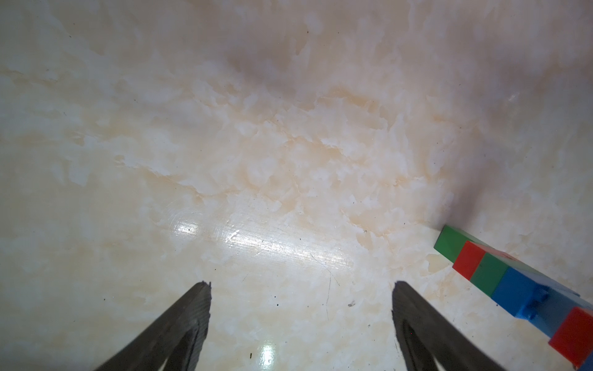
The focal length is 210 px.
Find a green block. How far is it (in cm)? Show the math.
Position in the image: (452, 238)
Edges: (452, 262), (467, 233)
Size in pixels = √((467 − 452)² + (262 − 233)²) = 33 px
Actual size ≈ 3.4 cm
Depth = focal length × actual size ÷ size in pixels = 210 × 3.4 ÷ 33 = 21.6 cm
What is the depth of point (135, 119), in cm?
16.0
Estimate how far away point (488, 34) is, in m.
0.210
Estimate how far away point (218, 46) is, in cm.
16.1
